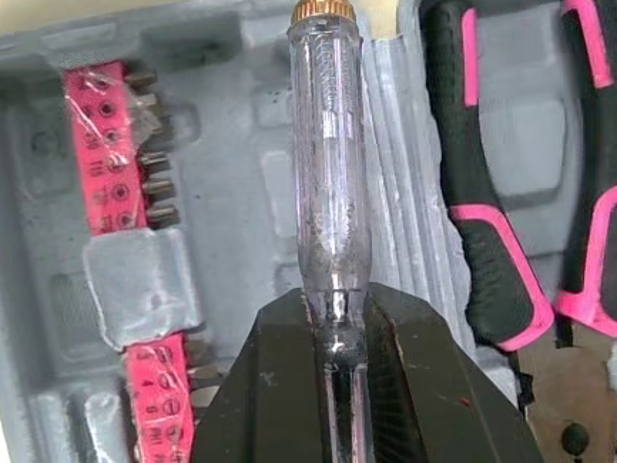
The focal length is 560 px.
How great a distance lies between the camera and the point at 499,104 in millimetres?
162

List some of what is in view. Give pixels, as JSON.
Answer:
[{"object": "clear screwdriver", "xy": [325, 201]}]

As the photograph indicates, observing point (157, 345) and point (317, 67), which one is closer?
point (317, 67)

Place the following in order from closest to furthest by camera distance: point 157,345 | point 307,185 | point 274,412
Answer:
point 274,412, point 307,185, point 157,345

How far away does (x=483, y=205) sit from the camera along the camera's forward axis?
15.8 centimetres

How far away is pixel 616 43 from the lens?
157mm

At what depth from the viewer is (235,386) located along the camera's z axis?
0.232 feet

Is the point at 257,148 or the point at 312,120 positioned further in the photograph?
the point at 257,148

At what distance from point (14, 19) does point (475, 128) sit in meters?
0.138

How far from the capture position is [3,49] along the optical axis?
0.148 m

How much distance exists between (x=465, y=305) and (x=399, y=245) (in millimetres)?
26

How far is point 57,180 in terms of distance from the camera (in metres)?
0.160

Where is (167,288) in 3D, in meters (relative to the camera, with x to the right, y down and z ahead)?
(-0.040, 0.016, 0.154)

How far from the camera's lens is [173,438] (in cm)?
15.5

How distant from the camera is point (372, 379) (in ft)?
0.277

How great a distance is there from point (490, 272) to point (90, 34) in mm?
126

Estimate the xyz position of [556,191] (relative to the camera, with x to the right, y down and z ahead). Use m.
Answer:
(0.070, -0.011, 0.163)

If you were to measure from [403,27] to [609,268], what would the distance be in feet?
0.287
